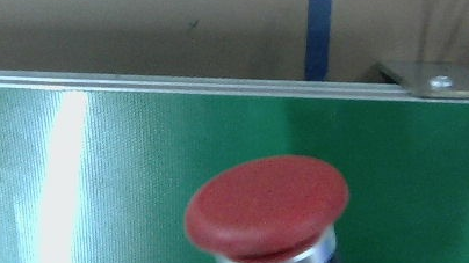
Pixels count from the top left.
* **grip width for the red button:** 42 mm
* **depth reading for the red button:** 133 mm
